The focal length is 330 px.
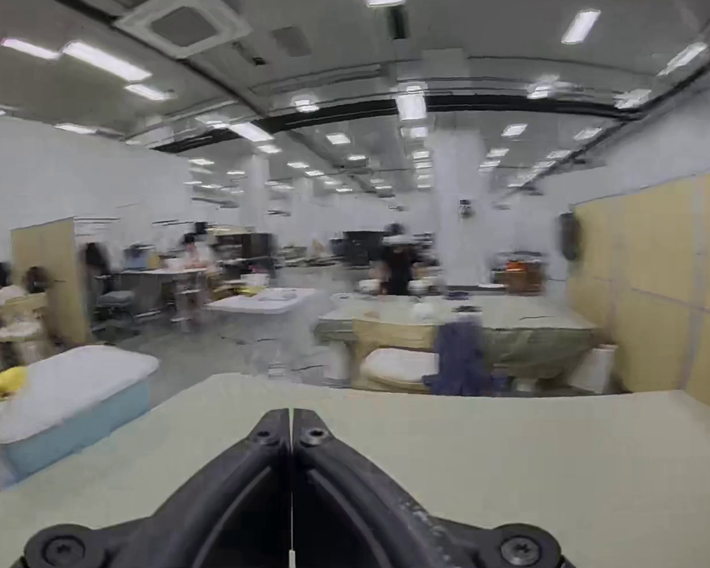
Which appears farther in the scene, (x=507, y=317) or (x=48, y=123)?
(x=48, y=123)

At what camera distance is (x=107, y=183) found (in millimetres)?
4353

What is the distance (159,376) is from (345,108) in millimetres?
5932

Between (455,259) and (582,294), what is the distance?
399.8cm

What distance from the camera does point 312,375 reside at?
2.500 m

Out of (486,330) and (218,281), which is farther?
(218,281)

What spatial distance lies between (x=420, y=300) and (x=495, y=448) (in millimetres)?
2202

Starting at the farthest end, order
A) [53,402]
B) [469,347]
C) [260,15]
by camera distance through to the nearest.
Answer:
[260,15] > [469,347] > [53,402]

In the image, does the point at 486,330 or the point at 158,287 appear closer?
the point at 486,330

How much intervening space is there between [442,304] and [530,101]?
17.555 feet

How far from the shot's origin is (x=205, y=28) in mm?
2406

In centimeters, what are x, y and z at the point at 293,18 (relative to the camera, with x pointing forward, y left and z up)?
(470.8, 92.4, 490.8)

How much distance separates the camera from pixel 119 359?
35.90 inches

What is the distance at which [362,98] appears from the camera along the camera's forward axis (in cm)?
625.2

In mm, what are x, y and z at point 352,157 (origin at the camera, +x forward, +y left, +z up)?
(8675, -2, 3468)

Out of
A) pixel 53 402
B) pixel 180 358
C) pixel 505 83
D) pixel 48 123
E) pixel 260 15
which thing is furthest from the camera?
pixel 505 83

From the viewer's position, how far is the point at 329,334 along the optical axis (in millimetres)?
2325

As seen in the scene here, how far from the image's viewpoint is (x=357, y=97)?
6.416 m

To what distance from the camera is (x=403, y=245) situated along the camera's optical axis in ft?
11.210

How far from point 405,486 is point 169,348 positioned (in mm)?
3064

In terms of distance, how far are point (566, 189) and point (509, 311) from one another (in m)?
1.846

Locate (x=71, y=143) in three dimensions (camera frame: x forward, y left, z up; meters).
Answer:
(3.549, 4.406, 2.262)

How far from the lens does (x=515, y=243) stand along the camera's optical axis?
22.397 ft
